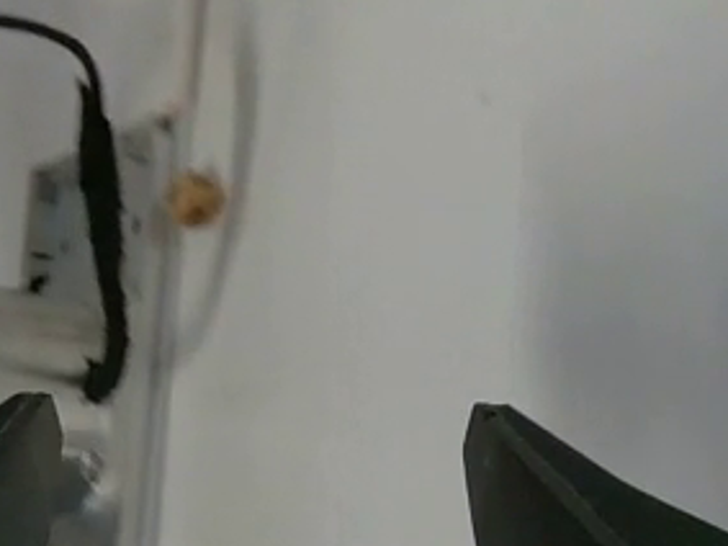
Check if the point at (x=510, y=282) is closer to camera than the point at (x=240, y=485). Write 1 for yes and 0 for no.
1

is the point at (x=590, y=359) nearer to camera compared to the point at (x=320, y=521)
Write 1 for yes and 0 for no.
1

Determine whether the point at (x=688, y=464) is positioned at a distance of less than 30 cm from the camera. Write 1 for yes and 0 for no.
1

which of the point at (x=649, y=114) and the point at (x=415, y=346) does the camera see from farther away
The point at (x=415, y=346).

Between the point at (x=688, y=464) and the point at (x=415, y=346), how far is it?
About 8.2 cm.

